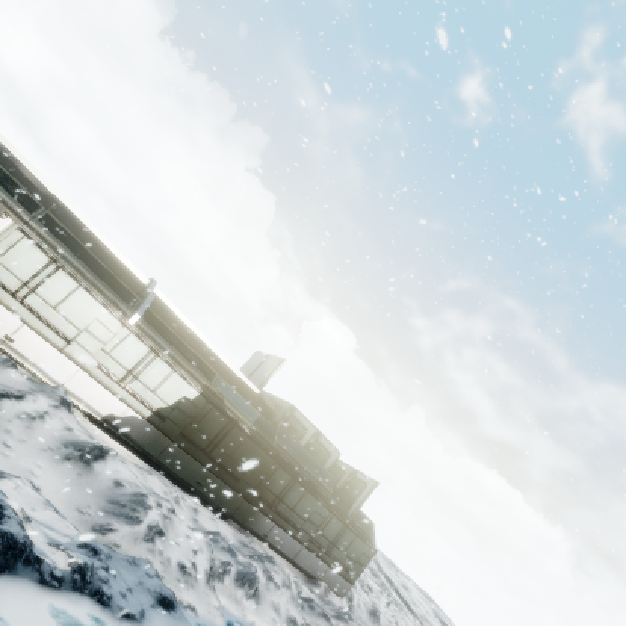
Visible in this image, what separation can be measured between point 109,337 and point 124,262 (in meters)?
4.03

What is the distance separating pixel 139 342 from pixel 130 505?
6042 mm

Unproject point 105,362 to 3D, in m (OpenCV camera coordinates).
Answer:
(-6.17, 1.62, 14.93)

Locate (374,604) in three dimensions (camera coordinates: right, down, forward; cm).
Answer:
(371, 1767, 2678)

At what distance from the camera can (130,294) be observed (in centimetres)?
1720

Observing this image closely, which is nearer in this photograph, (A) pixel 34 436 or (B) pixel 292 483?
(A) pixel 34 436

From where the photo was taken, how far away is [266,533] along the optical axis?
17.7m

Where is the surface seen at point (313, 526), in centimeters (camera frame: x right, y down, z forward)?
(5, 881, 1870)

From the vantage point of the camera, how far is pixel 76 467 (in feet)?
34.6

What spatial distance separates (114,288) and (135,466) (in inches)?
351

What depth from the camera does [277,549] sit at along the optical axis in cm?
1795

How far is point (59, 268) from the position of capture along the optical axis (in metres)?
14.3

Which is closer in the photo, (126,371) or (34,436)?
(34,436)

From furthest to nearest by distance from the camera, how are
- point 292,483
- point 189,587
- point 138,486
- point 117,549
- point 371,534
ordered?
point 371,534 > point 292,483 > point 138,486 > point 189,587 > point 117,549

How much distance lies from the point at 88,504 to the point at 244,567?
16.1 ft

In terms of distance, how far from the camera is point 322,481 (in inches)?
732

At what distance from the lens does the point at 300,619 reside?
13943 mm

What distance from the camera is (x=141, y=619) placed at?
739cm

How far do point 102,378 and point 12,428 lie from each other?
16.2 feet

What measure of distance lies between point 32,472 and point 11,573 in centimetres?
371

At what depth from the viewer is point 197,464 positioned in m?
16.3

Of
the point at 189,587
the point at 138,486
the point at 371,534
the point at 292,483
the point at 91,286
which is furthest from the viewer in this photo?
the point at 371,534

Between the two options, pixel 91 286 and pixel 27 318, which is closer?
pixel 27 318
